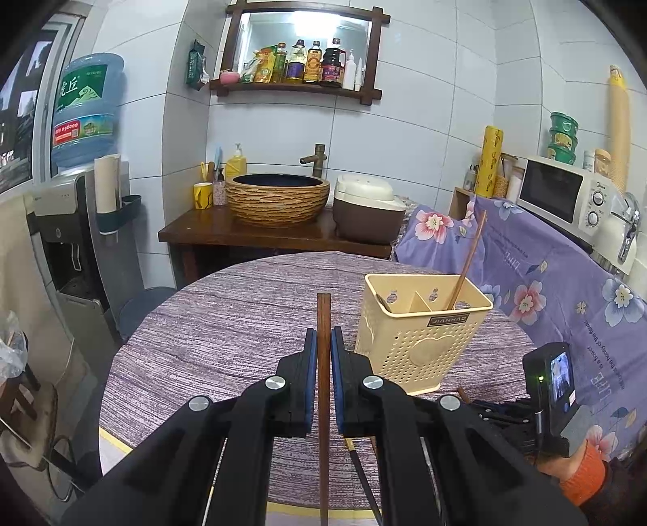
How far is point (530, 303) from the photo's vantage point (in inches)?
23.56

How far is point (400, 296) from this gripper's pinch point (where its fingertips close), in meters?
0.178

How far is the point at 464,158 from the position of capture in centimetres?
108.5

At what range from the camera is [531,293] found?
0.608 meters

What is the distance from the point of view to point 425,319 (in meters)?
0.217

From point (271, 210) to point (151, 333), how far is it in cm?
52.6

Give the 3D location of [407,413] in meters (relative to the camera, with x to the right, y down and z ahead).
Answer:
(0.025, 0.043, 0.063)

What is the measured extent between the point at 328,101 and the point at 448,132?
0.631 metres

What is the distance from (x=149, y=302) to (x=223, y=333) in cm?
63.7

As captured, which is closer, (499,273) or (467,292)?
(467,292)

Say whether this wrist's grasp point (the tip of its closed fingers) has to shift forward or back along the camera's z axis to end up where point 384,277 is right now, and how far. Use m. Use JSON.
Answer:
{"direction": "forward", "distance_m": 0.137}

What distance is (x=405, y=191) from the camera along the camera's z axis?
1174 millimetres

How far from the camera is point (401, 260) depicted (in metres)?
0.786

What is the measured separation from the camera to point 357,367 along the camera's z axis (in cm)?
9.2

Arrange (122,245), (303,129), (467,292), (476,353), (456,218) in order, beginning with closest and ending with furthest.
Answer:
(467,292)
(476,353)
(122,245)
(303,129)
(456,218)

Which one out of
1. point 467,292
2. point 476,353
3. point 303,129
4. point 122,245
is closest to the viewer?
point 467,292

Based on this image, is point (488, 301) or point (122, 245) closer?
point (488, 301)

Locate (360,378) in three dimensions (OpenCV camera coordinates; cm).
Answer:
(1.3, 3.9, 8.4)

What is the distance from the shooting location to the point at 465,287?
28.0 centimetres

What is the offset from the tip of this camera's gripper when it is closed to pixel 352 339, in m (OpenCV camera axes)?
(0.046, 0.075, 0.261)

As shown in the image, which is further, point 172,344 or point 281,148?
point 281,148

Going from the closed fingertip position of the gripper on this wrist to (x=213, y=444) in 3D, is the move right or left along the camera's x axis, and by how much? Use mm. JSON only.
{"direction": "left", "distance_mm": 35}

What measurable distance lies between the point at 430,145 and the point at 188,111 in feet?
3.693

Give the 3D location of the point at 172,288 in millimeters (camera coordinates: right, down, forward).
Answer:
(-617, 68, 871)

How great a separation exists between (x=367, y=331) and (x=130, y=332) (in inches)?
31.76

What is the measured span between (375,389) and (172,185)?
977 mm

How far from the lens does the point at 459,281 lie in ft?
0.928
